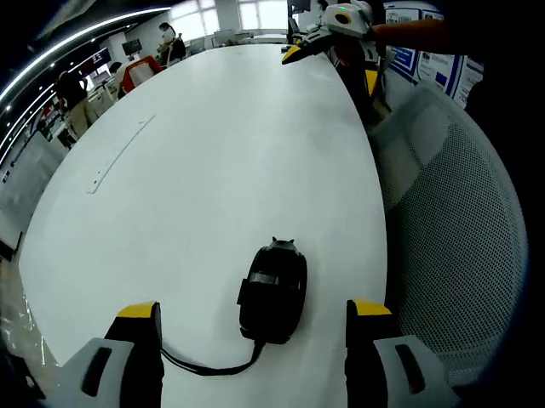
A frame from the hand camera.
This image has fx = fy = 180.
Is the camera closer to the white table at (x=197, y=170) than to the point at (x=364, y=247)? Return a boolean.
false
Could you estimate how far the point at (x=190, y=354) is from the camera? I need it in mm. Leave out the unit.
151
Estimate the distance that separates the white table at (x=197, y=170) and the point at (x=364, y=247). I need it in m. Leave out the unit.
0.27
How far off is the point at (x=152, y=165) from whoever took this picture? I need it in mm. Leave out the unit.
297
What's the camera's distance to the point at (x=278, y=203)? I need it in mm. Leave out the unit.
236
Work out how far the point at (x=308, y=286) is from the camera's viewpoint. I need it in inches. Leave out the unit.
7
